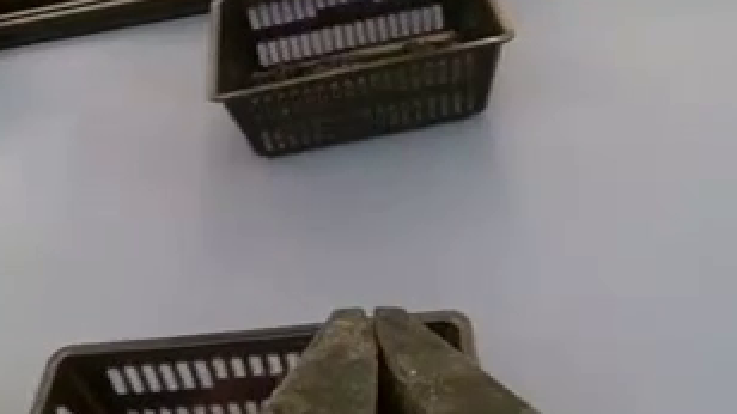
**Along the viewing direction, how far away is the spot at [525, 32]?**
About 48.8 cm.

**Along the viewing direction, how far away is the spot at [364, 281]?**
About 35.7 cm.

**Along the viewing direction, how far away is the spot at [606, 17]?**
About 48.5 cm.

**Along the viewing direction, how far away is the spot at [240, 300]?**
About 35.9 cm.

